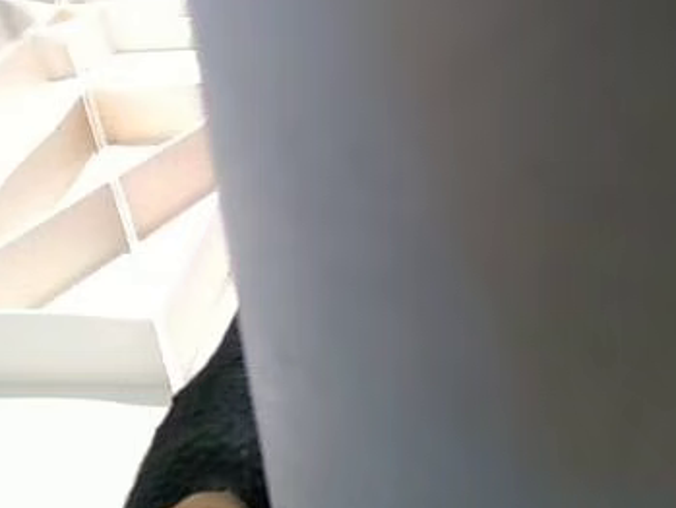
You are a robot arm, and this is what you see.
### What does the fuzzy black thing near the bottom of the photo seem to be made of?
Fabric or something furry

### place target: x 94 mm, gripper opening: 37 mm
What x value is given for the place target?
The place target's x value is 94 mm.

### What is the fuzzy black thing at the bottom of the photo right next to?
It is right next to the left edge of the big grey surface.

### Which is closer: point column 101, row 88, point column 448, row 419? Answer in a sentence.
Looking at point column 101, row 88 and point column 448, row 419, the camera sits closer to point column 448, row 419.

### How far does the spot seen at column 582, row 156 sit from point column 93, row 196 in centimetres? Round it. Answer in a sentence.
In the real scene, point column 93, row 196 and the spot seen at column 582, row 156 are separated by 29 cm, point to point.

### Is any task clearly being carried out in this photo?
No, none can be made out

